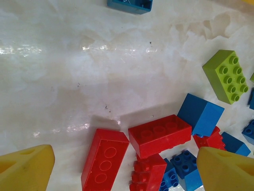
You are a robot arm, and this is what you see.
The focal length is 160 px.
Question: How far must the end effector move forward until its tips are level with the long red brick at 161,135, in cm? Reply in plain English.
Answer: Along the gripper's pointing direction, the long red brick at 161,135 lies ahead of the fingertips by 6 cm.

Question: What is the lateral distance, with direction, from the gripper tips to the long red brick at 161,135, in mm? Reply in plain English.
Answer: The sideways correction needed to align the end effector with the long red brick at 161,135 is 38 mm to the right.

